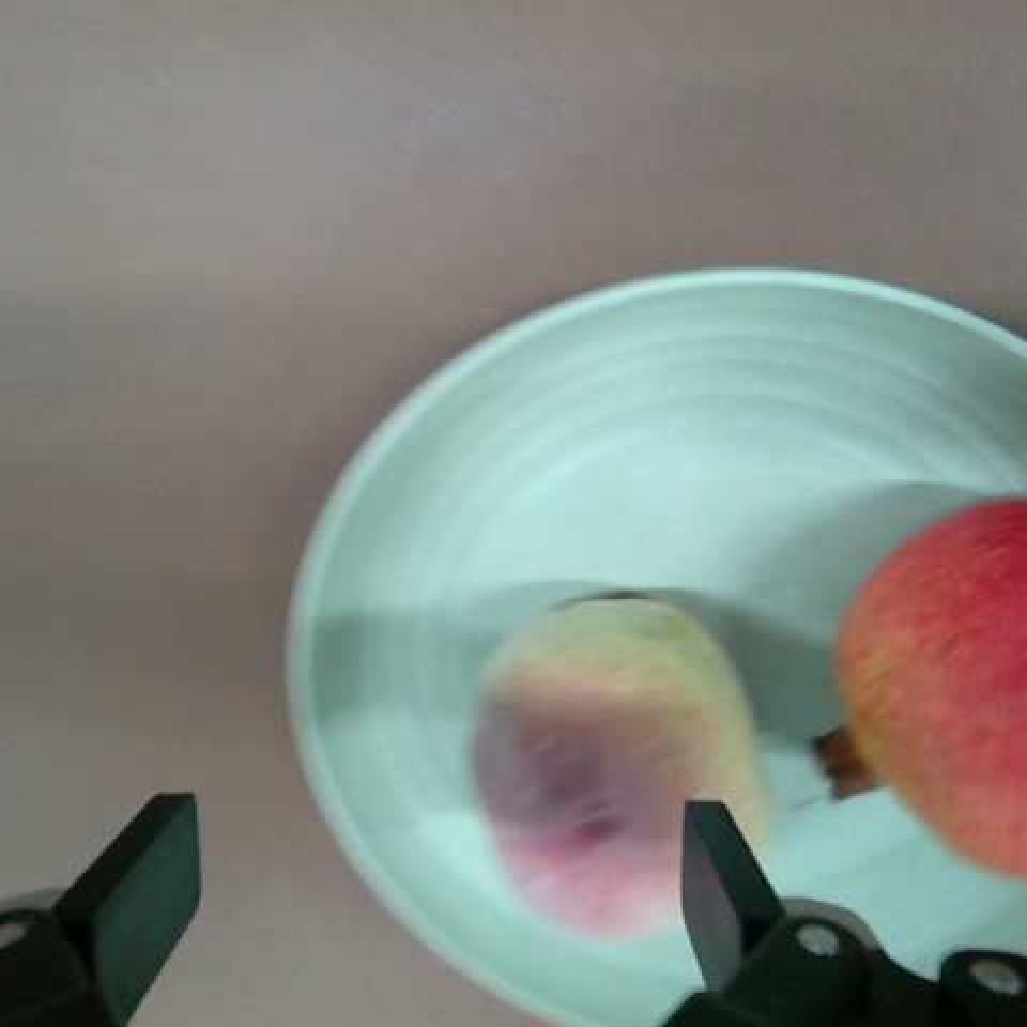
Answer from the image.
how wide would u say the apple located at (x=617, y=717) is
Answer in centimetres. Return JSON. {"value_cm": 6.6}
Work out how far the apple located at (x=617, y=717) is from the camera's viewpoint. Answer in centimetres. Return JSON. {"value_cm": 18.2}
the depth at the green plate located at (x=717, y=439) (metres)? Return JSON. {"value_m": 0.204}
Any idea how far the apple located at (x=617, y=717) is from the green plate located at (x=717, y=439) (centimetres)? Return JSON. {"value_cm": 7.3}
